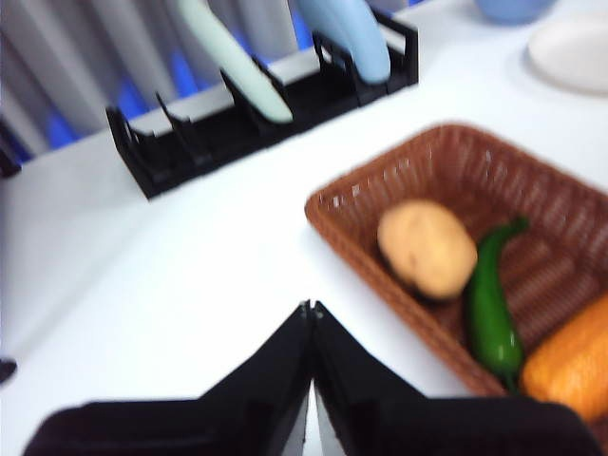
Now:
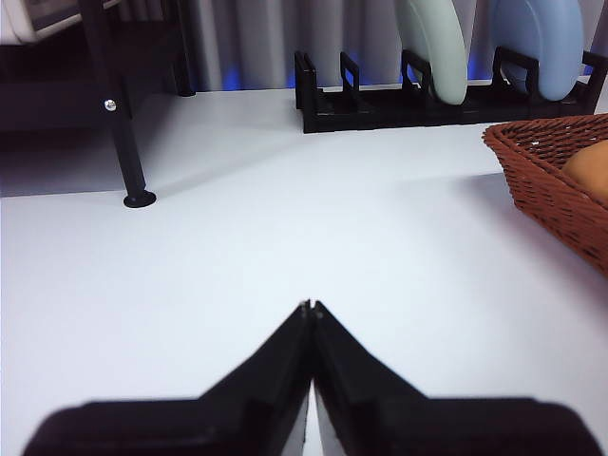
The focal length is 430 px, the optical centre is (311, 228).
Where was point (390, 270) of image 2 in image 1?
hidden
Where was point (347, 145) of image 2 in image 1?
[193, 205]
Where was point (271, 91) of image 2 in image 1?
[104, 136]
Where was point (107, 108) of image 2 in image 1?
out of view
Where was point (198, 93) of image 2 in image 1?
[24, 165]
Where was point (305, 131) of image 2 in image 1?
[148, 196]
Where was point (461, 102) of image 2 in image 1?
[290, 120]
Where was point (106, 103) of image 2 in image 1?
out of view
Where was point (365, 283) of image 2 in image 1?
hidden
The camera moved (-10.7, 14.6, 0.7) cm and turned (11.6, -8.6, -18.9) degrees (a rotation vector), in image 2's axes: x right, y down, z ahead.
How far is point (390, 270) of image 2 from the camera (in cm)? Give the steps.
In image 1: hidden, so can't triangulate
Estimated depth ~ 31.7 cm
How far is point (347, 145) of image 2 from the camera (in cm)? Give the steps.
In image 1: (193, 205)
Lens distortion: small
Without the rotation = (193, 205) rotated by (-11.6, 8.6, 18.9) degrees = (258, 265)
Shift in y = 265 - 145 = 120 px
Pixels from centre = 265 - 228 = 37 px
Depth = (focal length * move down - pixels from centre * move ahead) / shift = (430 * 14.6 - 37 * 0.7) / 120 = (6278 - 25.9) / 120 = 6252.1 / 120 = 52.1 cm
